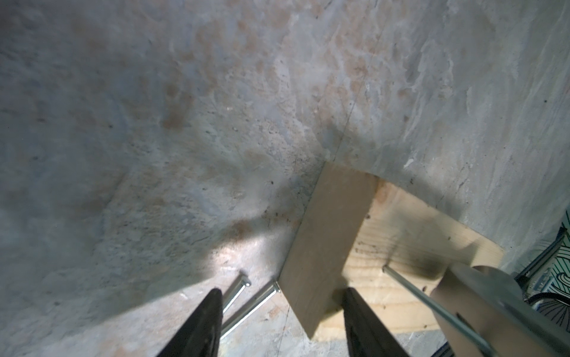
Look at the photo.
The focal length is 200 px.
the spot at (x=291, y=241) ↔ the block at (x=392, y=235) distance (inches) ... 2.2
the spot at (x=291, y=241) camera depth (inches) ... 4.8
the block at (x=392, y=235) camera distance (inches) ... 4.0
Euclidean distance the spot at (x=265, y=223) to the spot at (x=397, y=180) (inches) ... 4.3
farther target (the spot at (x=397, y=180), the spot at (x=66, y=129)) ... spot at (x=397, y=180)
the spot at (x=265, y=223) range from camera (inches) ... 4.4
